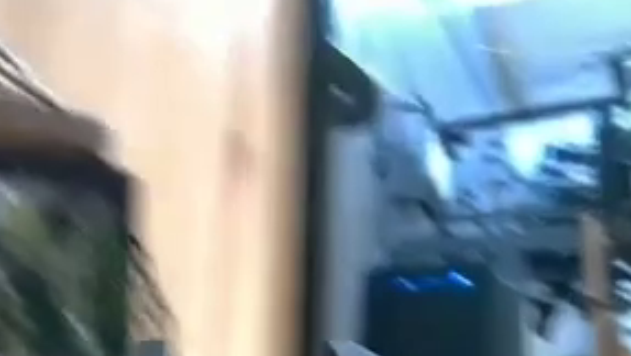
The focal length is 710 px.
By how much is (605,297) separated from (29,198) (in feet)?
8.898

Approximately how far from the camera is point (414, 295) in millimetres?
2618

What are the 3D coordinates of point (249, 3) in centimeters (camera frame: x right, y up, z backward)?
(-4.2, 10.5, -44.6)

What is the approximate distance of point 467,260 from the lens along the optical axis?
8.881 feet

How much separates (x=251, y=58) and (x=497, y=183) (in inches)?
129.74

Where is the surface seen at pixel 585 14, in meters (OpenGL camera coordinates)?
(1.411, 0.861, -4.219)

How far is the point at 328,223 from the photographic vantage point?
0.494 meters

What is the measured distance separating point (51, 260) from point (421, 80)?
10.822 feet

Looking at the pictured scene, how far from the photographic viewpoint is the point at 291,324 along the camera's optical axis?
17.32 inches

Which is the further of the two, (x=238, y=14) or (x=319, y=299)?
(x=319, y=299)

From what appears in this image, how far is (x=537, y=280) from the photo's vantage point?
2.978 metres

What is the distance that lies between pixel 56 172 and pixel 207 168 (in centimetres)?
18.7

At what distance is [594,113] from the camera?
3.327 meters

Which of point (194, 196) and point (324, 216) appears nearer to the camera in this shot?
point (194, 196)

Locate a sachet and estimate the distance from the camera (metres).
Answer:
(1, 277), 0.170 metres

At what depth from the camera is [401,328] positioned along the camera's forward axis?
259.7 centimetres

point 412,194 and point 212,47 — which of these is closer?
point 212,47

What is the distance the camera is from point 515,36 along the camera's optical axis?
4.281 meters
